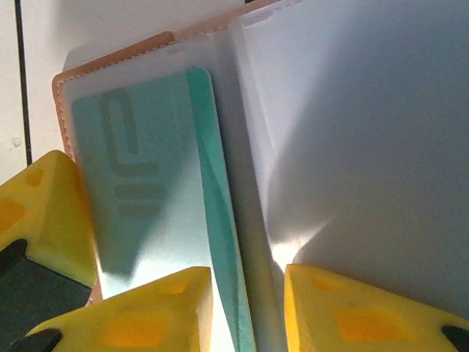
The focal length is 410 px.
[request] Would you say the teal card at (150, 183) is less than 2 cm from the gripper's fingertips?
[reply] No.
